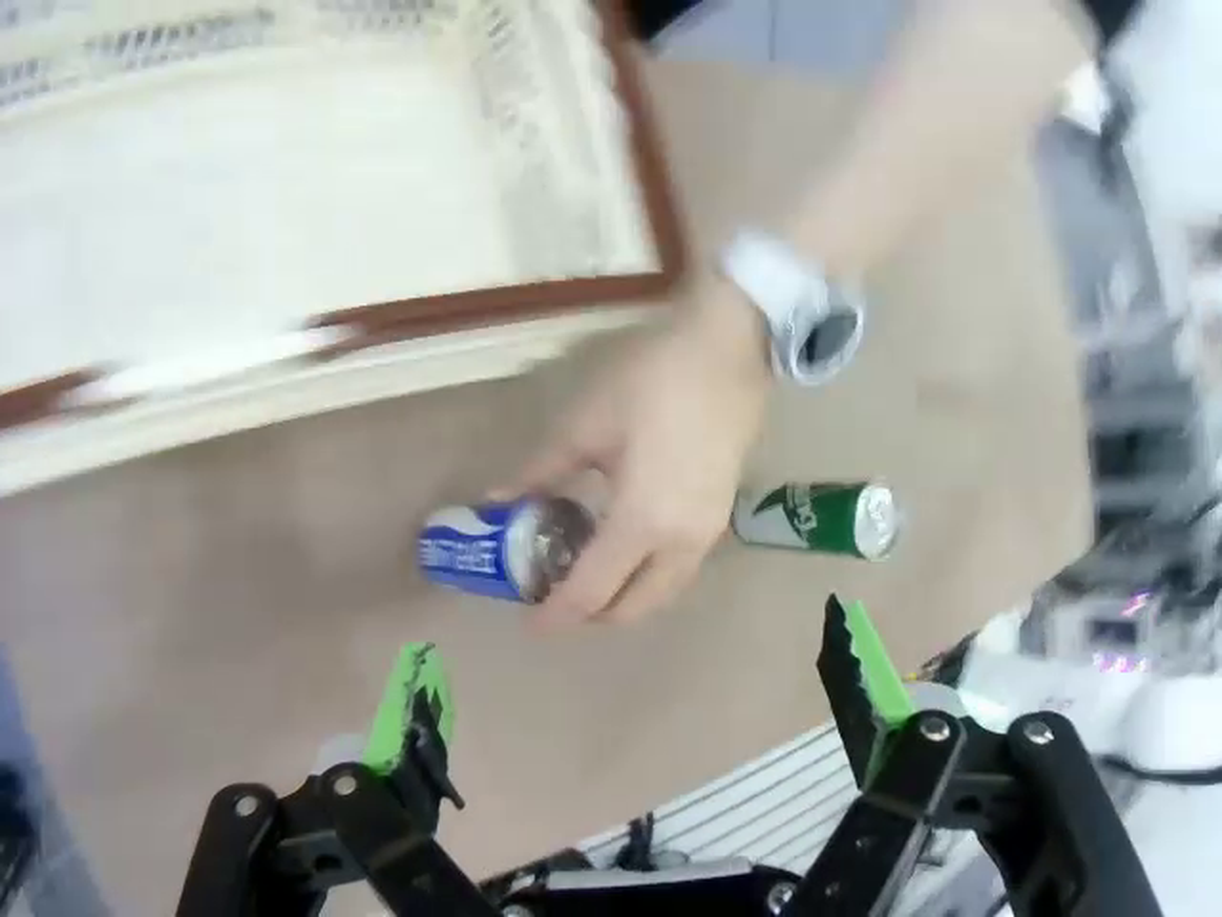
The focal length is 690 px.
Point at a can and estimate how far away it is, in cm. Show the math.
Position in the image: (850, 520)
Edge pixels: (816, 484), (816, 551)
Size in the image = 551 - 484 = 67 px
Physical size ≈ 4.6 cm
Depth = focal length * physical size / size in the image = 690 * 4.6 / 67 = 47.4 cm
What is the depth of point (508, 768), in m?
0.452
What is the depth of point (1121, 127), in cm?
293.3
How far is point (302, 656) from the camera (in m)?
0.393
